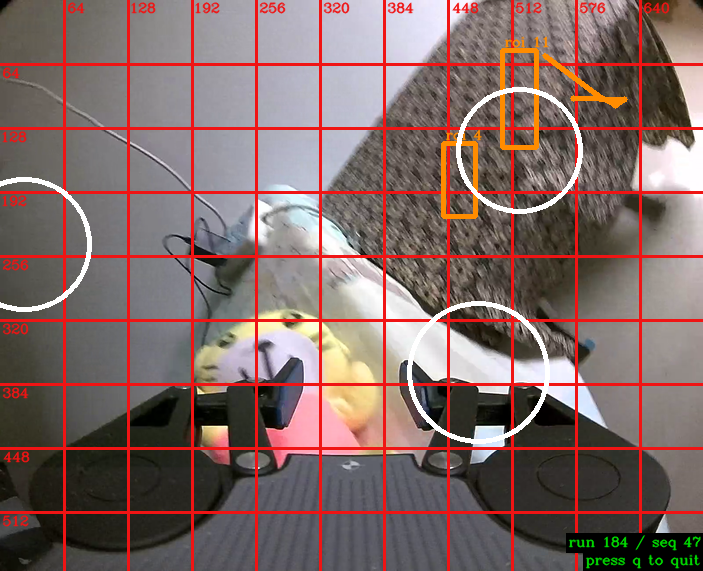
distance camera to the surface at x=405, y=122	61.8 cm
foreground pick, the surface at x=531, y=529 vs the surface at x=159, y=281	the surface at x=531, y=529
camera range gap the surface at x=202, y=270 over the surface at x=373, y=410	48.3 cm
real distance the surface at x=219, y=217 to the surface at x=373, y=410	59.5 cm
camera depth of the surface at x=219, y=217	66.5 cm
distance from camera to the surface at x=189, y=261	67.2 cm
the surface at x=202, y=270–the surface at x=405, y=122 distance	55.2 cm
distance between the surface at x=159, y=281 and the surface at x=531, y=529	78.2 cm
